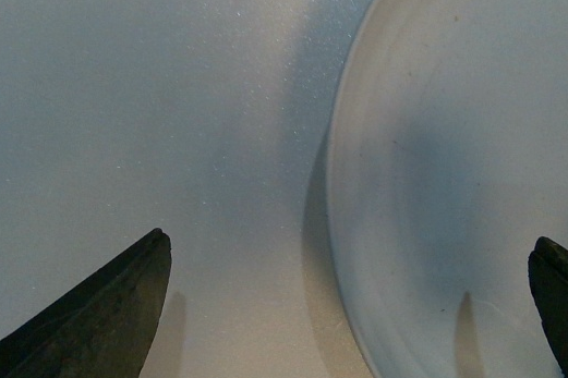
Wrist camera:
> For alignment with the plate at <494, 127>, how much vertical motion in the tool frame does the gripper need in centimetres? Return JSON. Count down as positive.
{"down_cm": -1.2}
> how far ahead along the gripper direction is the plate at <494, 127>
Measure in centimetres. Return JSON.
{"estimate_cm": 3.9}
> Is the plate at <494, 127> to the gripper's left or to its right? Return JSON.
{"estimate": "right"}
